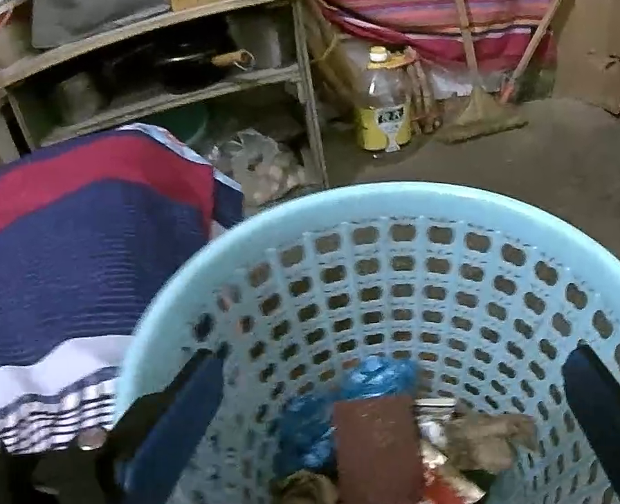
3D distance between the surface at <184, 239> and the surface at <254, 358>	10.7 centimetres.
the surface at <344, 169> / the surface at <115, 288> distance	102.8 centimetres.
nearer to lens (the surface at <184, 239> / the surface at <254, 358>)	The surface at <254, 358>.
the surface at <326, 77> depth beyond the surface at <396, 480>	90.3 centimetres.
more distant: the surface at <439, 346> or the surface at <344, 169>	The surface at <344, 169>.
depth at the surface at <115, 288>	23.7 centimetres.
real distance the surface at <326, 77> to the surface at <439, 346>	102.2 centimetres.
